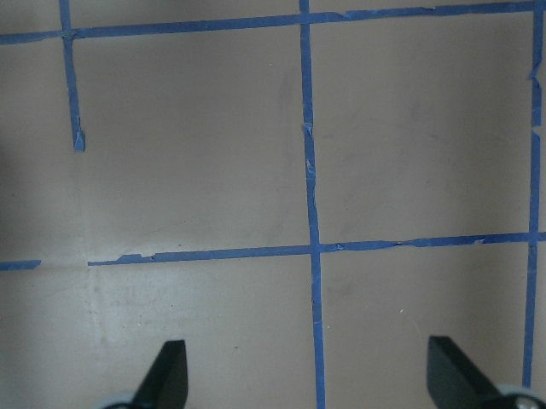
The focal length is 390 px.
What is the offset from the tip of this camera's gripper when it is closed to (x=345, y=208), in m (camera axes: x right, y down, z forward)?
(0.062, -0.053, 0.263)

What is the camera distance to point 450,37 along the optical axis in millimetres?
398

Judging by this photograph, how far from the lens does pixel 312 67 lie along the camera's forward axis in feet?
1.323

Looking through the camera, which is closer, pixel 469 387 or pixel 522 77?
pixel 469 387

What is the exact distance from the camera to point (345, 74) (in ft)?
1.325

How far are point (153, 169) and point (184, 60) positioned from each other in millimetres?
118

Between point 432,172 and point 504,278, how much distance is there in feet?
0.472

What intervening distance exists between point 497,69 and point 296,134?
0.709 ft

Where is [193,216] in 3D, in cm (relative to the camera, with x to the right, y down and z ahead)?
(-9.1, 1.6, 42.5)

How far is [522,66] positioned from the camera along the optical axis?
1.318ft

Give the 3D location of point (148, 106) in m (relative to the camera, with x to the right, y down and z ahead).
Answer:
(-0.134, -0.100, 0.409)

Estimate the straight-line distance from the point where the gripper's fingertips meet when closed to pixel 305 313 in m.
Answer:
0.287

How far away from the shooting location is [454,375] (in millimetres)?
123

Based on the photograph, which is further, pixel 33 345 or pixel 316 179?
pixel 33 345

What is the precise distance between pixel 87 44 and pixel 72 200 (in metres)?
0.163

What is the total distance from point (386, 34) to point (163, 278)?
349 millimetres

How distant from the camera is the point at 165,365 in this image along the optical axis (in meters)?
0.125

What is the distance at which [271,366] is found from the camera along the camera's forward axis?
448 millimetres

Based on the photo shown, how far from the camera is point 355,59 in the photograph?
1.318 ft

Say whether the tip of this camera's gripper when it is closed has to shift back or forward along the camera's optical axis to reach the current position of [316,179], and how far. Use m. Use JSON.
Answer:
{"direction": "forward", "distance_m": 0.259}

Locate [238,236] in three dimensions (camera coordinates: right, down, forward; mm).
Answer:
(-43, 38, 428)

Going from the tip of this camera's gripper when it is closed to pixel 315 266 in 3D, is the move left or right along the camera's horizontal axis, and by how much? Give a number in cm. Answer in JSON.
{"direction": "right", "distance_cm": 3.0}

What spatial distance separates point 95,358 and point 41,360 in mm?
64

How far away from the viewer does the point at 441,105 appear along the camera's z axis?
0.407 meters

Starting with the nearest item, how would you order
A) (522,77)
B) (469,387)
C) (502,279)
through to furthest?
(469,387), (522,77), (502,279)

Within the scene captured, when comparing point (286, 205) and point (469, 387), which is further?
point (286, 205)

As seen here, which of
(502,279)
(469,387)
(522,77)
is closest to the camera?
(469,387)
